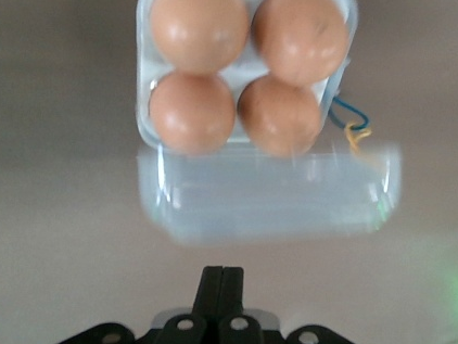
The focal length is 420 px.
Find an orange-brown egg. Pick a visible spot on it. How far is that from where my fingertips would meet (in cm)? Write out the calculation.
Where the fingertips would meet: pixel (222, 291), depth ≈ 16.4 cm
Orange-brown egg: pixel (200, 22), depth ≈ 17.0 cm
Forward = object depth − fingertip depth = 17.0 − 16.4 = 0.6 cm
Right of the fingertips ≈ -0.9 cm
Down from the fingertips ≈ -10.7 cm
Total distance = √(forward² + right² + down²) = √(0.6² + (-0.9)² + (-10.7)²) = 10.8 cm
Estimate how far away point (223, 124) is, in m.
0.20
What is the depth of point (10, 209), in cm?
28.0
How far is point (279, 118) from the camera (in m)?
0.21
